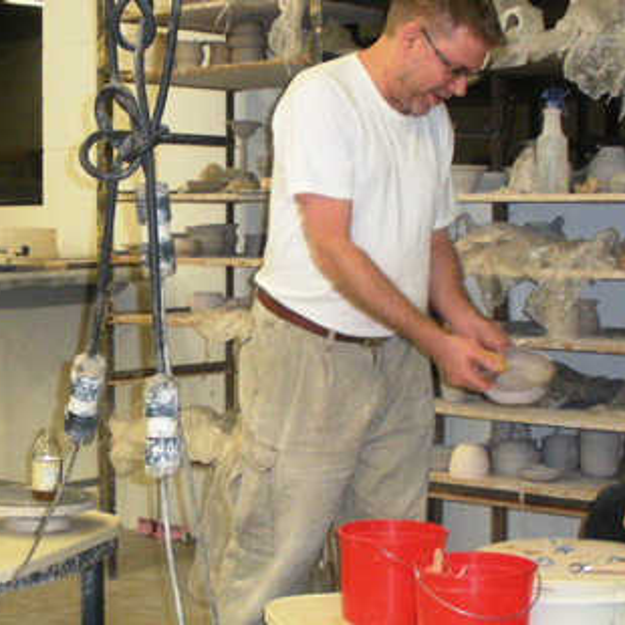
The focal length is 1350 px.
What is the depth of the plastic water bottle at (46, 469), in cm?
284.4
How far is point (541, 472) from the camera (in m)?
3.469
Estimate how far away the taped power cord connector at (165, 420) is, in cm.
153.3
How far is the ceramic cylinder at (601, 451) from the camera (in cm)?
349.0
